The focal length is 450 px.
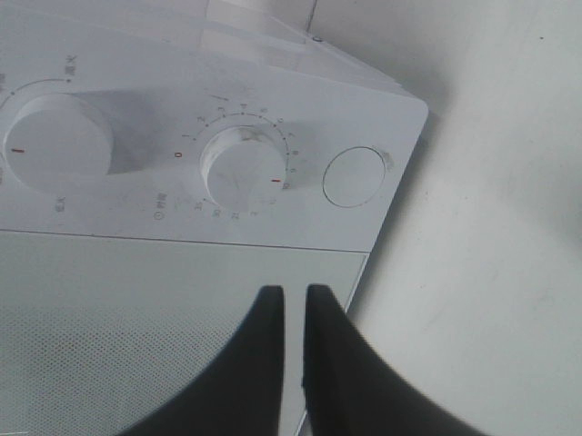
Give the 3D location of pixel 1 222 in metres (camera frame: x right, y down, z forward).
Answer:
(-0.123, 0.009, 0.195)

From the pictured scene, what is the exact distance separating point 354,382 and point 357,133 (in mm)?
167

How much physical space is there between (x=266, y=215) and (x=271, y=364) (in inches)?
6.14

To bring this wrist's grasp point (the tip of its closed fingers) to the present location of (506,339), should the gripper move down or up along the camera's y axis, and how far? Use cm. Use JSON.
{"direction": "down", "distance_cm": 2.7}

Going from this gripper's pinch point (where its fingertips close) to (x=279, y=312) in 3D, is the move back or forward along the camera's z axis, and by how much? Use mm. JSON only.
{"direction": "back", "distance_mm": 19}

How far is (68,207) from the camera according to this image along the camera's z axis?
0.201 meters

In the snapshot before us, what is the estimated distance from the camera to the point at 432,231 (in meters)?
0.246

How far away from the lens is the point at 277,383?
0.073 meters

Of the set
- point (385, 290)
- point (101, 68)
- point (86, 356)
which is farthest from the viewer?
point (385, 290)

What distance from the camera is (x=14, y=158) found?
169 millimetres

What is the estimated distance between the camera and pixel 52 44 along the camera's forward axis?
0.558 ft

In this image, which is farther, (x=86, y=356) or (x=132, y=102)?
(x=86, y=356)

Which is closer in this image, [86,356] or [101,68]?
[101,68]

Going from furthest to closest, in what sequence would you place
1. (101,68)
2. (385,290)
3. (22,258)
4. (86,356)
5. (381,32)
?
(381,32) > (385,290) > (86,356) > (22,258) > (101,68)

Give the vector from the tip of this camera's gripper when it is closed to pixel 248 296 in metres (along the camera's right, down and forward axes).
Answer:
(-0.024, 0.023, 0.137)

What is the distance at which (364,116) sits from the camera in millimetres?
224

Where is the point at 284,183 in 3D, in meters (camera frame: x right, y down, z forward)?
(-0.003, -0.009, 0.228)

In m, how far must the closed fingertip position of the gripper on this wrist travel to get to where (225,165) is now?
0.093

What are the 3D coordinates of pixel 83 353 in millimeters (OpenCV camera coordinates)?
(-109, 81, 241)

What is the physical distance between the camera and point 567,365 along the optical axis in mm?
168

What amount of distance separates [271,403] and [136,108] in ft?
0.499

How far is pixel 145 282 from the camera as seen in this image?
232mm

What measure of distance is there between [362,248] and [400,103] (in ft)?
0.284

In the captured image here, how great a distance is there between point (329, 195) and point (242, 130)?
0.063 meters

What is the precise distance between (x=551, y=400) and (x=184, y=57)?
195mm

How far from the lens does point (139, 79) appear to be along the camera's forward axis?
18.5 centimetres

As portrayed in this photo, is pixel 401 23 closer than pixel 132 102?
No
